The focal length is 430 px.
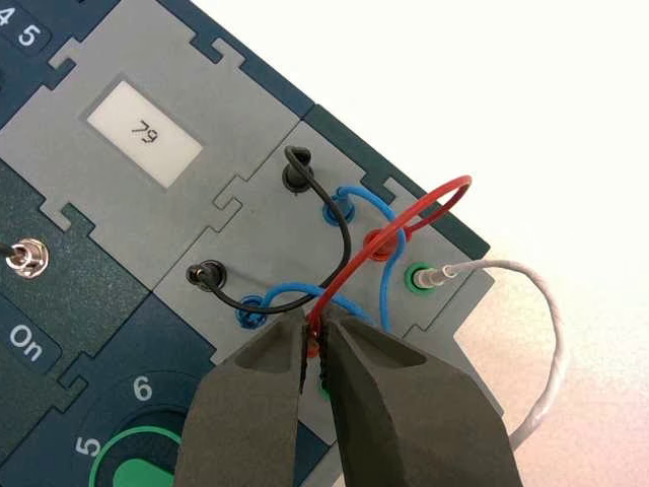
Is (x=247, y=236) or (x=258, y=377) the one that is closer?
(x=258, y=377)

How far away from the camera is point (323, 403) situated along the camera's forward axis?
7.04 inches

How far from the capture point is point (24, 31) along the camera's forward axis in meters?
0.180

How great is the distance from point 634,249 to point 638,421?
7.5 centimetres

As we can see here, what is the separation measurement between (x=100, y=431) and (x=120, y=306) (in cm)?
5.1

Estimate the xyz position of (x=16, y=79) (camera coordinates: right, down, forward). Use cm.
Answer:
(-13.6, -7.3, 17.8)

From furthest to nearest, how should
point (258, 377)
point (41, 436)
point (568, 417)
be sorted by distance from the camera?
point (568, 417) > point (41, 436) > point (258, 377)

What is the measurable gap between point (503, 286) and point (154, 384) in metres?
0.155

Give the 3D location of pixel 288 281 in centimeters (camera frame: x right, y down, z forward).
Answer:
(-1.6, 1.6, 18.1)

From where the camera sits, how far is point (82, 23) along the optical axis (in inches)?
7.21

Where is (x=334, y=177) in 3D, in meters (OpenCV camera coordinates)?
(0.004, -0.029, 0.187)

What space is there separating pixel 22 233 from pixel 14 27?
93 mm

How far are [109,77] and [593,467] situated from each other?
10.65 inches

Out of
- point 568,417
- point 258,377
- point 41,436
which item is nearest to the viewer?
point 258,377

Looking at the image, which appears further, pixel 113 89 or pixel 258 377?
pixel 113 89

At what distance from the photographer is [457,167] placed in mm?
199

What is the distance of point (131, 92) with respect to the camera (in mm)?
183

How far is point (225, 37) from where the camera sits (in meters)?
0.189

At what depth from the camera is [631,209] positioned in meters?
0.207

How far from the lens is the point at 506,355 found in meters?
0.194

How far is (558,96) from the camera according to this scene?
208 mm

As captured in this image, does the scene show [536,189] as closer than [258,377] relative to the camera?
No

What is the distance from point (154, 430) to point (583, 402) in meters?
0.179
